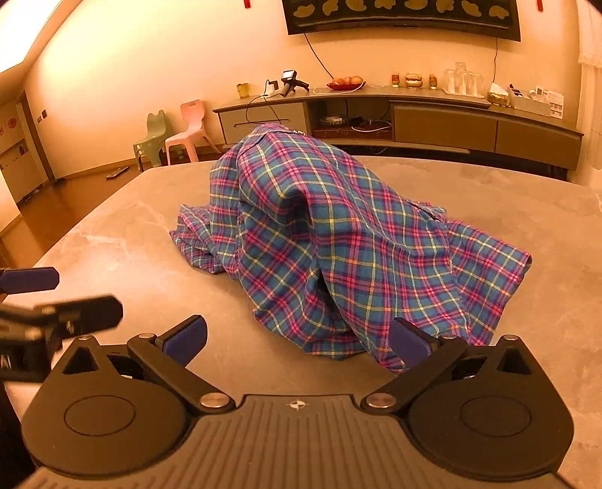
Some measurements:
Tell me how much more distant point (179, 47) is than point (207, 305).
1.46 m.
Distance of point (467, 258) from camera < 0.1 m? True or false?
False.
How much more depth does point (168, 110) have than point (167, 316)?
1.91 m.
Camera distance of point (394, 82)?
1.47 m.
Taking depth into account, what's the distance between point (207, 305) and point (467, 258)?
0.25 m.
